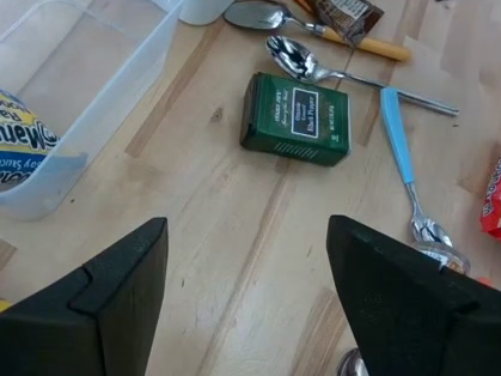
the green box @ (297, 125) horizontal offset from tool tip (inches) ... right by 2
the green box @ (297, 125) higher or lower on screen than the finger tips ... higher
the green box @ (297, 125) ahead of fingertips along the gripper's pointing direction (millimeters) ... 194
